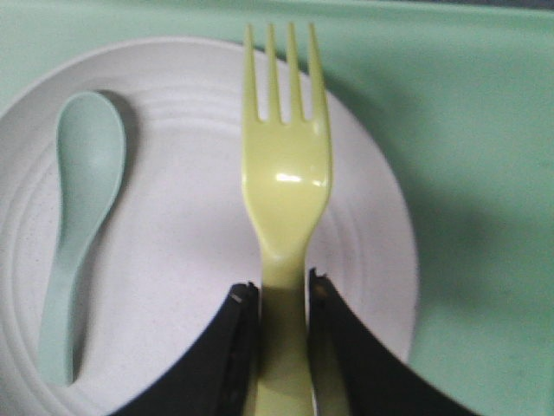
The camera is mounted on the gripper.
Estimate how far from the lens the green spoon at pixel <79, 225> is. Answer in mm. 211 mm
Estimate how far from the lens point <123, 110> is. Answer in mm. 215 mm
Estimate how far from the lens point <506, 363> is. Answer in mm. 212 mm
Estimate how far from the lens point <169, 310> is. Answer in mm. 219 mm
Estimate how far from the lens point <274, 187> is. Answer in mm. 112 mm
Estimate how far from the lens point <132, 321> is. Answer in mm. 220 mm
